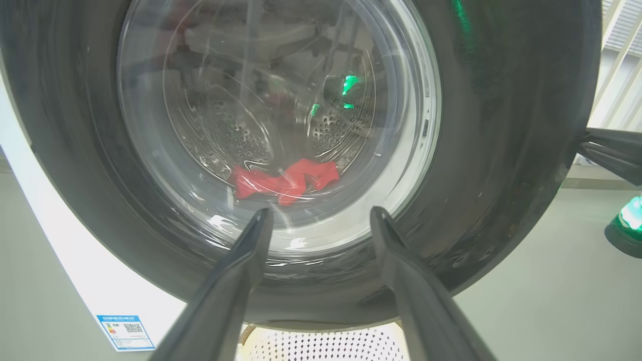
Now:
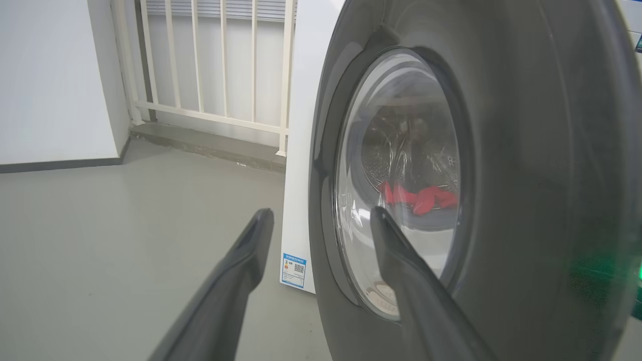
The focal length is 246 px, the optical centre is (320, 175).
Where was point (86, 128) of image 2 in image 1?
out of view
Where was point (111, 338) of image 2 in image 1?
out of view
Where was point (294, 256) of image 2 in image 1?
[116, 315]
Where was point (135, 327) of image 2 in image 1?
out of view
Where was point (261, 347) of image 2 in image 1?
out of view
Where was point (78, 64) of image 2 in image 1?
out of view
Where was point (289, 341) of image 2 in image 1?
out of view
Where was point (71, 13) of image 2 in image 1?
out of view
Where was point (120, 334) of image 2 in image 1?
out of view
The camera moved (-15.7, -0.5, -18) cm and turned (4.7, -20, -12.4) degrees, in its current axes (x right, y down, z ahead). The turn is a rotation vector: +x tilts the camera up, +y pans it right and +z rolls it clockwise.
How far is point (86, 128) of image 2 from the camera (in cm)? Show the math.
In image 1: out of view, so can't triangulate
Estimated depth: about 119.6 cm
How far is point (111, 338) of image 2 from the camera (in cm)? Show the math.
In image 1: out of view, so can't triangulate
Estimated depth: about 50.0 cm
